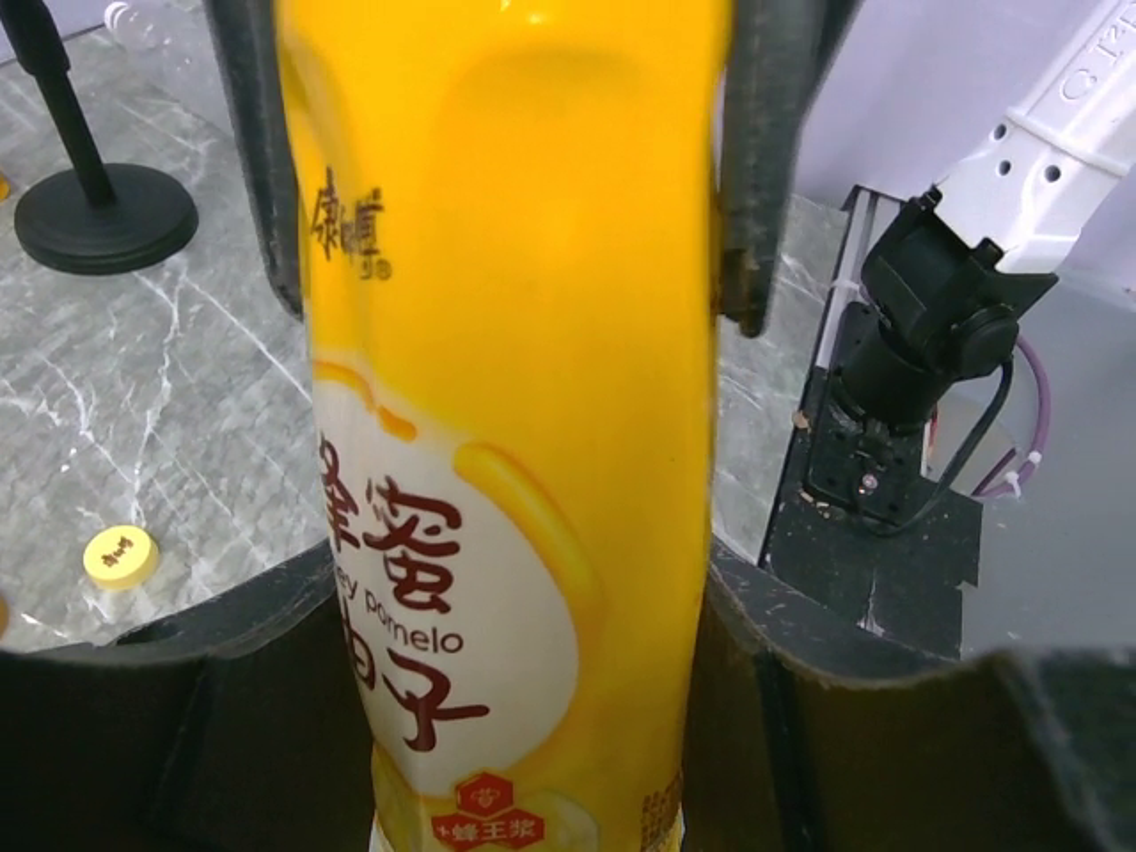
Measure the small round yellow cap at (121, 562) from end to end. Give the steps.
Real size ≈ 3.1 cm
Edge pixels: (121, 526), (121, 590)
Size in the image = 590 - 526 = 64 px
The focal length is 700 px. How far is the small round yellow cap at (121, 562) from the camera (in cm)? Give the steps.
Depth = focal length * real size / size in the image = 700 * 3.1 / 64 = 33.9 cm
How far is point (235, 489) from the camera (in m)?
0.373
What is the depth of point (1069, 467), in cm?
47.8
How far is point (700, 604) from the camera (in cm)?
8.8
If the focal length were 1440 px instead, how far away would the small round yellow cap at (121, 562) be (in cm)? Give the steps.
Depth = focal length * real size / size in the image = 1440 * 3.1 / 64 = 69.8 cm
